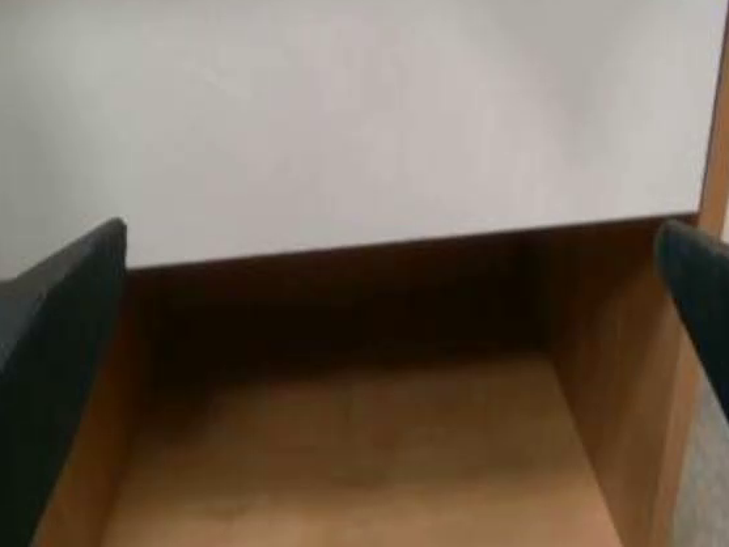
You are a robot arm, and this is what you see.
In terms of distance to the camera, between the spot at x=71, y=367 and the spot at x=257, y=79 the larger belongs to the spot at x=257, y=79.
Measured from the camera, the spot at x=408, y=381 is 57.1 centimeters away.
Between the spot at x=263, y=113 and the spot at x=408, y=381, the distance is 32.9 centimeters.
